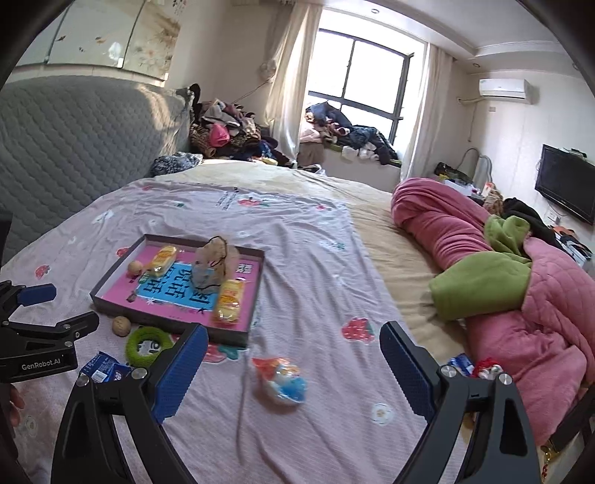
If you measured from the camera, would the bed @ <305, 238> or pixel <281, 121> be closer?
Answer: The bed @ <305, 238>
